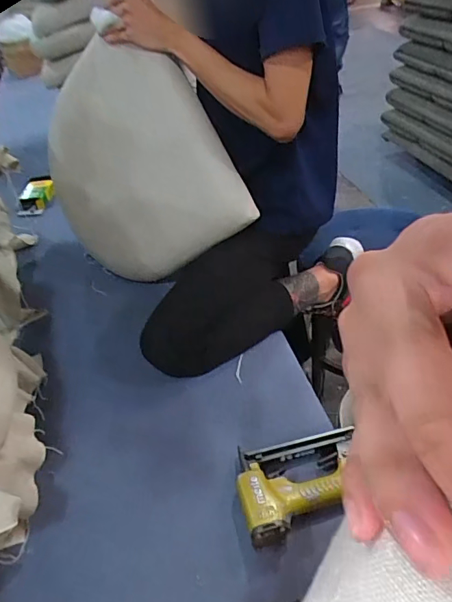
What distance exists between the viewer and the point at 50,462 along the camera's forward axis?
2.409 feet

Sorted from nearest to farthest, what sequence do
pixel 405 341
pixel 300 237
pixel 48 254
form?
1. pixel 405 341
2. pixel 300 237
3. pixel 48 254

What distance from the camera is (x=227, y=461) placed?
698 mm

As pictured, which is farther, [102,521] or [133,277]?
[133,277]

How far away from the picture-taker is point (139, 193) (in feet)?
3.056

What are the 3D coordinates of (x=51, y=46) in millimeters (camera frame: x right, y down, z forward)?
(-563, -822, 1519)

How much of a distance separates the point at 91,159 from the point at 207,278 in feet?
1.217

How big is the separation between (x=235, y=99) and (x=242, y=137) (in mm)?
78

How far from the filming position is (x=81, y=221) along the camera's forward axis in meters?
1.100

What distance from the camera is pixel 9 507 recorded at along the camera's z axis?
0.506 meters

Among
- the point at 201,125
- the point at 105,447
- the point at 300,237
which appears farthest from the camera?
the point at 300,237

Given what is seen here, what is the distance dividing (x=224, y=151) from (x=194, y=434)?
497 mm

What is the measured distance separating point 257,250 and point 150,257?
245 mm

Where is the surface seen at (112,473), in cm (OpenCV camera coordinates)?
(-17.0, 25.8, 70.5)

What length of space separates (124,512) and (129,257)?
0.558 metres

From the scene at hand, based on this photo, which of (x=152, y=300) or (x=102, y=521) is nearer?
(x=102, y=521)

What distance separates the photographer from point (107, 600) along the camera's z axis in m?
0.582

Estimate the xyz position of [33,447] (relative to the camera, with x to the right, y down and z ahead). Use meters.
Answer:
(-0.267, 0.203, 0.653)

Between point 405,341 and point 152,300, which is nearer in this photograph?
point 405,341

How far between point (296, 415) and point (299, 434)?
0.037 metres

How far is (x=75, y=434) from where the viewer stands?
784mm

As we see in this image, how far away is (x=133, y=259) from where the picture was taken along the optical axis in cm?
103.7

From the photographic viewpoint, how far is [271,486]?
2.071 feet
